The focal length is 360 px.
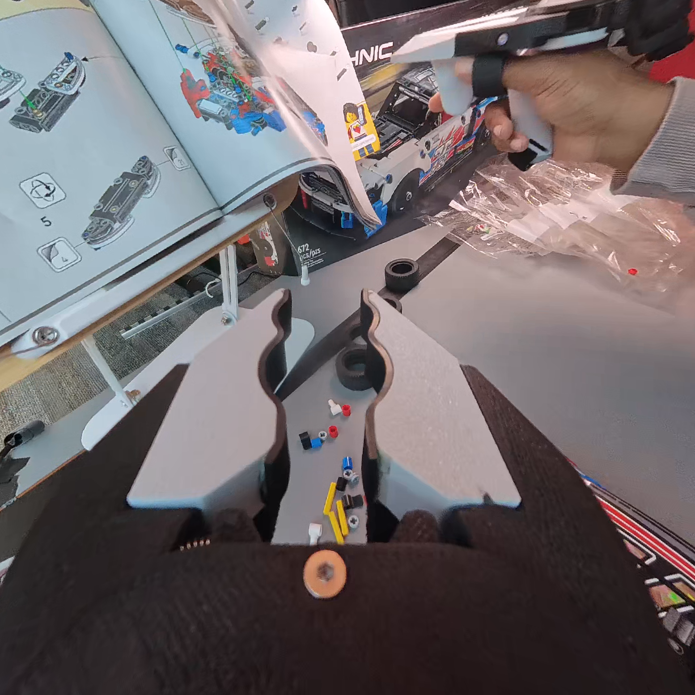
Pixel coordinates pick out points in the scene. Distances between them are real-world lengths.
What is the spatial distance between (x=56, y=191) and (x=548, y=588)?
0.893ft

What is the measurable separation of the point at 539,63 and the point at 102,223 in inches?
12.48

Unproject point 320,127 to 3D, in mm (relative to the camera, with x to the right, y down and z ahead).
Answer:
(-28, -227, 356)

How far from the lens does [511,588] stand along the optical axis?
0.172 ft

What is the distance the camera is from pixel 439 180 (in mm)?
530

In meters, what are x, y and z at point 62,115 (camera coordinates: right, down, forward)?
(-0.166, -0.136, 0.193)

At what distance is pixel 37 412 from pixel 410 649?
1765 millimetres

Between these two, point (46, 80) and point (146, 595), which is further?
point (46, 80)

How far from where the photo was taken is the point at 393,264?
0.465 m

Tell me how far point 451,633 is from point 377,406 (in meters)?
0.043

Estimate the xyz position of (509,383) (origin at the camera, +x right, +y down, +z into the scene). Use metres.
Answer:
(0.145, 0.031, 0.338)

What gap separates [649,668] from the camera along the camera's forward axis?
50mm

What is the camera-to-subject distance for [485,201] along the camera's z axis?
49.9 cm

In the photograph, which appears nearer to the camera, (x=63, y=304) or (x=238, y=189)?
(x=63, y=304)

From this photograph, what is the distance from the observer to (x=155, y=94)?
22.9 cm

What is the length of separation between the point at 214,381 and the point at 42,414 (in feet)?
5.539

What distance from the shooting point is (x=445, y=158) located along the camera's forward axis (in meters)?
0.512

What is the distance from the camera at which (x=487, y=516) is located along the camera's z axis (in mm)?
65

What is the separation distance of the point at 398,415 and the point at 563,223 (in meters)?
0.445

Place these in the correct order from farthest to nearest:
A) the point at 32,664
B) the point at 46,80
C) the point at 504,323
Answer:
the point at 504,323 → the point at 46,80 → the point at 32,664

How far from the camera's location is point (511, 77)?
0.860ft

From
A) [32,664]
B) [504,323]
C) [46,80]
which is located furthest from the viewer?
[504,323]

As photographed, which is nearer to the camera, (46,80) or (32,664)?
(32,664)
